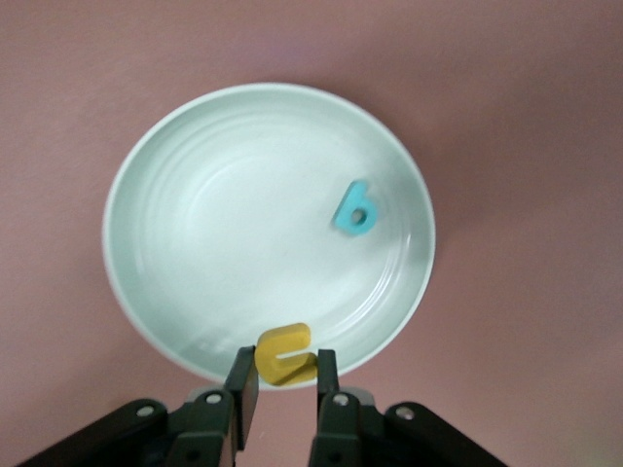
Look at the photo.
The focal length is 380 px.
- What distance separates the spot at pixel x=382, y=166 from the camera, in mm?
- That's 227 mm.
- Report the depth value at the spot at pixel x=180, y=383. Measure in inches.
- It's about 11.5 in away.
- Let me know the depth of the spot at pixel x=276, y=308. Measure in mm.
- Roughly 266 mm.
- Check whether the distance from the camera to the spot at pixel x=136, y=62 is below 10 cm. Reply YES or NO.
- NO.
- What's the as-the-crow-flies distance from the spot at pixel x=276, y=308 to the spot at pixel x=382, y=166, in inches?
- Estimated: 4.8 in.
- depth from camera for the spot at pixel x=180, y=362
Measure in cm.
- Somewhere near 24.8 cm.
